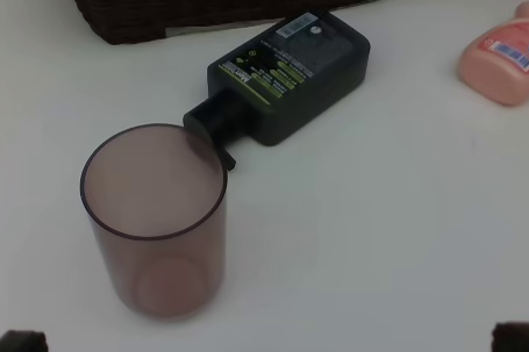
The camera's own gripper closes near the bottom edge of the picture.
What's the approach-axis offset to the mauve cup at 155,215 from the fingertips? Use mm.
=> 248 millimetres.
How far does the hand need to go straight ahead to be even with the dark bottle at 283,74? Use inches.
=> 13.6 inches.
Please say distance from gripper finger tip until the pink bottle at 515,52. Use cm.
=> 41.4 centimetres.
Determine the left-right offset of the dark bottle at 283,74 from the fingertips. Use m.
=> 0.021 metres to the right.
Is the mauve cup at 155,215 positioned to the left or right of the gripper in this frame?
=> Left.
